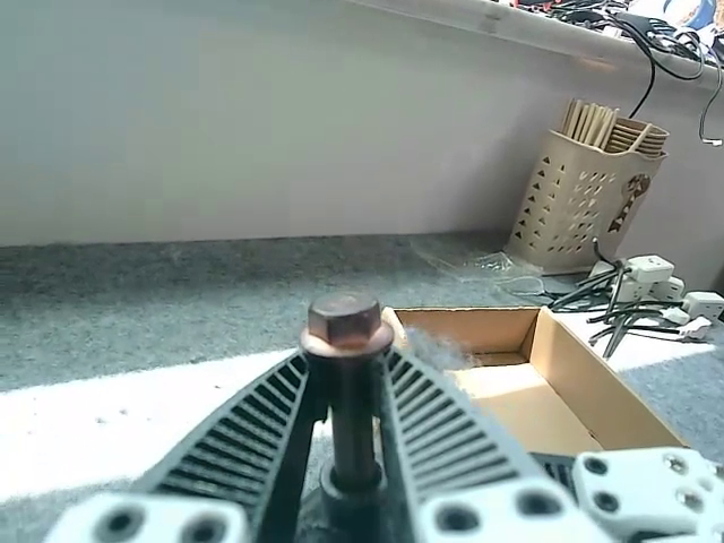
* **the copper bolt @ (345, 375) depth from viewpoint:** 12.0 centimetres
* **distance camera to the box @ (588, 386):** 38.2 centimetres
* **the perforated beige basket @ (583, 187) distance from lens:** 56.1 centimetres
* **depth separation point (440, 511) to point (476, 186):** 54.9 centimetres
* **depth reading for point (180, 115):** 43.1 centimetres
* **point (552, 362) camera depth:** 41.8 centimetres
